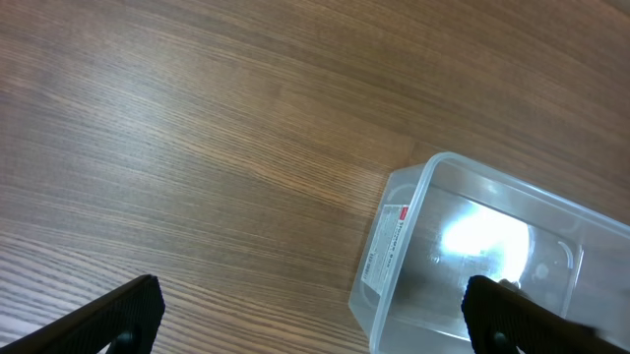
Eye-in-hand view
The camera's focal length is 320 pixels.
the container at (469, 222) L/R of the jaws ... Right.
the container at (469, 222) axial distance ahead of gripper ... 24.8cm.
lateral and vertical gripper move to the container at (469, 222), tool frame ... Right: 18.3cm and down: 14.3cm.
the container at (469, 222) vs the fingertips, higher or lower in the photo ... Higher.
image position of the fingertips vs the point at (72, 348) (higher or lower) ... Higher.
